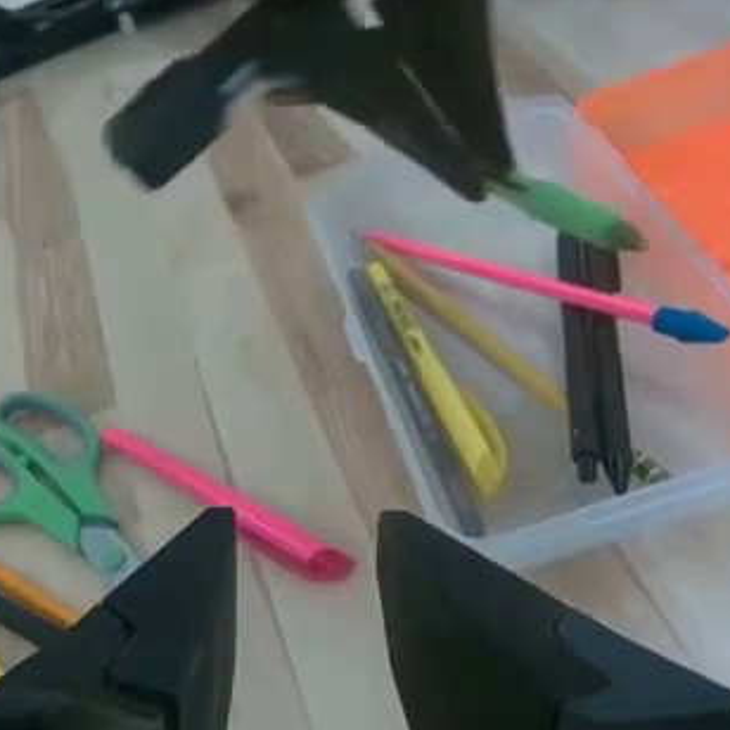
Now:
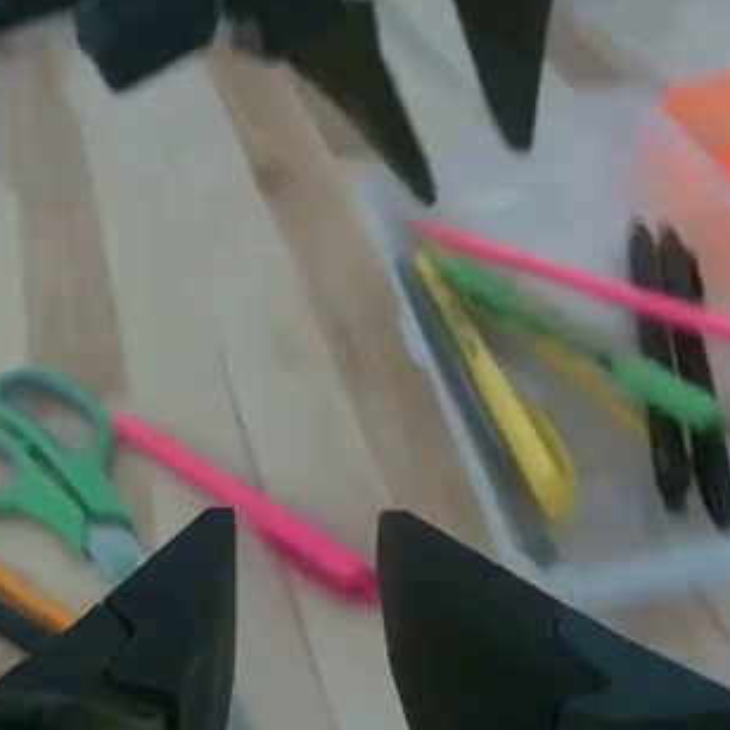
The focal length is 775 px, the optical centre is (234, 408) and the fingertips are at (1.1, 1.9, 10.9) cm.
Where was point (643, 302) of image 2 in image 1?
[566, 294]
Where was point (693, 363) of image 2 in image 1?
[606, 347]
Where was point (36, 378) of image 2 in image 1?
[33, 400]
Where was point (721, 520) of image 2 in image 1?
[627, 483]
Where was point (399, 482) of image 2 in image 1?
[352, 469]
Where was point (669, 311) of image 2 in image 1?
[588, 302]
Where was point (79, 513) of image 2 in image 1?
[72, 516]
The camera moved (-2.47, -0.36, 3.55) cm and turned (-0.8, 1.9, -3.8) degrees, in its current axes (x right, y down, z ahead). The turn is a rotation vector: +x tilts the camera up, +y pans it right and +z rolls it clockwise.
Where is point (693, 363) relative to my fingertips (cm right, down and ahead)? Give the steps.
Match in image 1: (606, 347)
Lens distortion: small
Corrected for the turn = (606, 347) rotated by (0.8, -1.9, 3.8) degrees = (579, 361)
Shift in x = 579 - 693 = -114 px
Pixels from centre = 579 - 234 = 345 px
Depth = (focal length · move right - pixels from centre · move ahead) / shift = (775 · (-2.47) - 345 · 3.55) / (-114) = (-1914.25 - 1224.75) / (-114) = -3139 / (-114) = 27.5 cm
Right of the camera = (x - centre x) · depth / focal length = (693 - 234) · 27.5 / 775 = 16.3 cm
Down from the camera = (y - centre y) · depth / focal length = (363 - 408) · 27.5 / 775 = -1.6 cm
From the fingertips = (right, down, depth) - fingertips = (16.3, -1.6, 27.5) - (1.1, 1.9, 10.9) = (15.2, -3.5, 16.6) cm
Between the fingers? no
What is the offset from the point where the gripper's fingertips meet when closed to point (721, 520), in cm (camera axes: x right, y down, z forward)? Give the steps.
Match in image 1: (627, 483)
Lens distortion: small
Corrected for the turn = (627, 483) rotated by (0.8, -1.9, 3.8) degrees = (589, 496)
Shift in x = 589 - 721 = -132 px
Pixels from centre = 589 - 234 = 355 px
Depth = (focal length · move right - pixels from centre · move ahead) / shift = (775 · (-2.47) - 355 · 3.55) / (-132) = (-1914.25 - 1260.25) / (-132) = -3174.5 / (-132) = 24.0 cm
Right of the camera = (x - centre x) · depth / focal length = (721 - 234) · 24.0 / 775 = 15.1 cm
Down from the camera = (y - centre y) · depth / focal length = (520 - 408) · 24.0 / 775 = 3.5 cm
From the fingertips = (right, down, depth) - fingertips = (15.1, 3.5, 24.0) - (1.1, 1.9, 10.9) = (14.0, 1.6, 13.1) cm
Between the fingers? no
